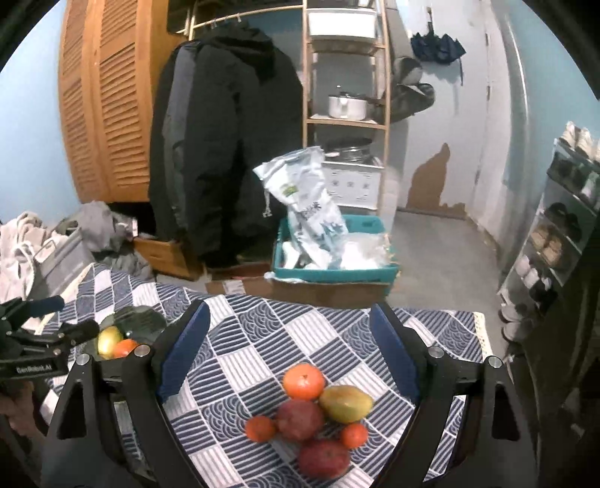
(1) What's the distance to pixel (174, 252) from the camera position (centimeters)? Round it. Format: JSON
Solution: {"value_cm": 95}
(2) What is the true 3D distance from pixel (279, 336) to pixel (387, 214) (centimeters)? Round it. Format: JSON
Solution: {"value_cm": 99}
(3) Please determine whether pixel (445, 101) is closer to the camera than pixel (329, 292). Format: JSON
Solution: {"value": false}
(4) Which is the far one, pixel (379, 179) or pixel (387, 214)? Format: JSON
Solution: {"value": "pixel (387, 214)"}
(5) So how far away from us is pixel (279, 336) in this picture (centimeters)? Round it. Format: JSON
Solution: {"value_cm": 42}
